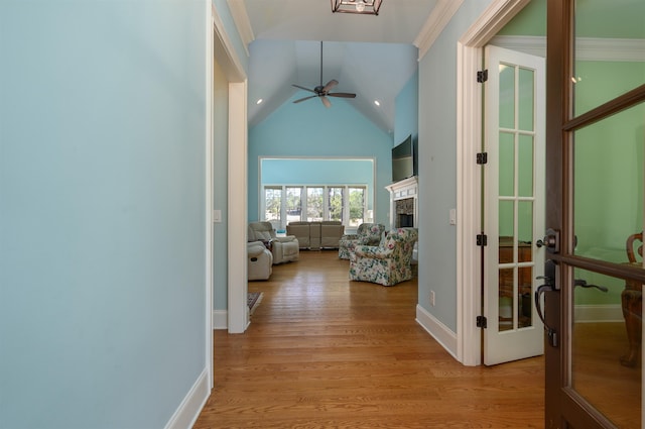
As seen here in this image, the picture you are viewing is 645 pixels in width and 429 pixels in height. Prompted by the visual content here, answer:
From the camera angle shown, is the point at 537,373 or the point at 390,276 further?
the point at 390,276

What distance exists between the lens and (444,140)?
229cm

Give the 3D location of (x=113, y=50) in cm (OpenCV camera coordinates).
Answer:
(-64, -50, 90)

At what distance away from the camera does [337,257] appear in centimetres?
707

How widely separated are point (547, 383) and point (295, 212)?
10712mm

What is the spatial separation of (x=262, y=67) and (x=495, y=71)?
4.96 metres

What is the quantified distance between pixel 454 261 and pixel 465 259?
126 millimetres

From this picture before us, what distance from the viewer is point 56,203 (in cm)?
72

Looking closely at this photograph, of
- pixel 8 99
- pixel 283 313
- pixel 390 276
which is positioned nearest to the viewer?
pixel 8 99

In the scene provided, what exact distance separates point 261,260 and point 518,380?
11.4 feet

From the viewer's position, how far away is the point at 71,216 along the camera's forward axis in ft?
2.48

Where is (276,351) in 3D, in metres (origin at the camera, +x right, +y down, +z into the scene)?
(-0.35, 1.03, 2.22)

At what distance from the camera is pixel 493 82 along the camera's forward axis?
199 cm

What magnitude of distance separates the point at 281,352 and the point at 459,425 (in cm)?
123

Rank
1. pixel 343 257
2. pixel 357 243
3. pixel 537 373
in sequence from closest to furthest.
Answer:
1. pixel 537 373
2. pixel 357 243
3. pixel 343 257

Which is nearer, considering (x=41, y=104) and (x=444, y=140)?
(x=41, y=104)

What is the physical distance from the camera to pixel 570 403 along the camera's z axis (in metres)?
0.98

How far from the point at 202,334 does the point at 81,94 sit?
4.16 ft

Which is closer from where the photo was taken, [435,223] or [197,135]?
[197,135]

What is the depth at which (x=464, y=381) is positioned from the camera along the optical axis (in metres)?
1.83

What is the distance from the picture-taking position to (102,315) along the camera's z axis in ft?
2.81

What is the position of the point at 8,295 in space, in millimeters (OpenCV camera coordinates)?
(-648, 166, 609)

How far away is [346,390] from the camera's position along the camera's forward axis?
1.74m
